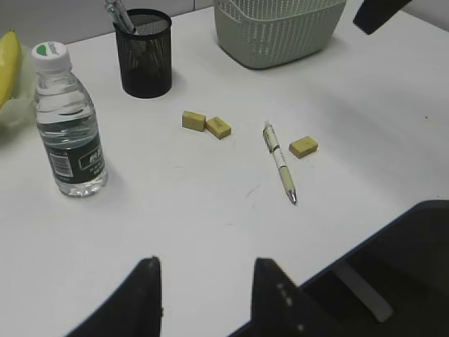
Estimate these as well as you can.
Is the target, the white cap at [50, 56], left or right of where the fingers are? Reply in plain English. -> To bring the tool in line with the white cap at [50, 56], nudge it left.
In a straight line, how far is the yellow-tan eraser block at [304, 146] from the fingertips? Reply in plain English. -> Distance from the claw tips to the yellow-tan eraser block at [304, 146] is estimated at 42.9 cm.
what sideways move puts the gripper in line with the bottle at [65, 109]? Reply in plain English. -> The side offset from the fingertips to the bottle at [65, 109] works out to 13.0 cm left.
Along the gripper's pointing direction, would the bottle at [65, 109] lie beyond a 60 cm advance? -> No
what's the forward distance to the white cap at [50, 56] from the fingertips along the gripper's pointing direction
Reply in plain English. -> The approach depth from the fingertips to the white cap at [50, 56] is about 26.5 cm.
Which one, up or down in the camera frame, makes the tool point straight at the white cap at [50, 56]? Reply in plain English. -> Pointing the TCP at the white cap at [50, 56] means moving it in the image up.
